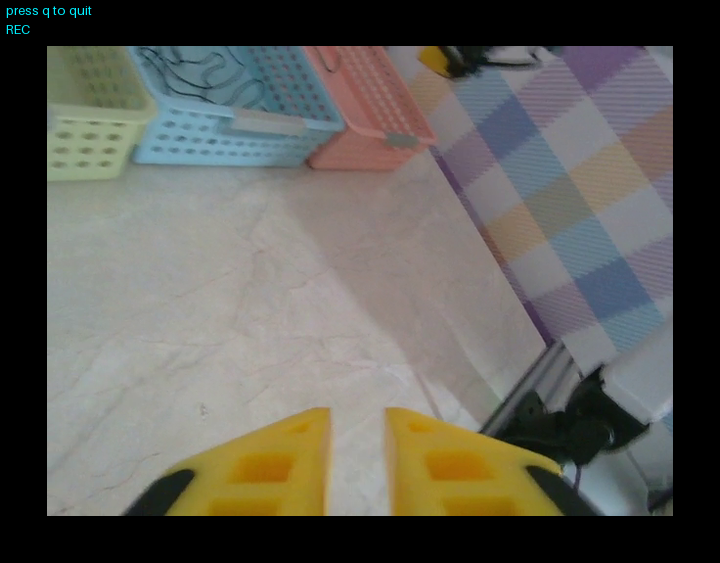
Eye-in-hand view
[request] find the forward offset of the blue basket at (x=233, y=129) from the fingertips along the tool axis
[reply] 292 mm
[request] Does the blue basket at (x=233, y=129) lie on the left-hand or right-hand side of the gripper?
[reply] left
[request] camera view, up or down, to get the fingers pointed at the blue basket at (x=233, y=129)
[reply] up
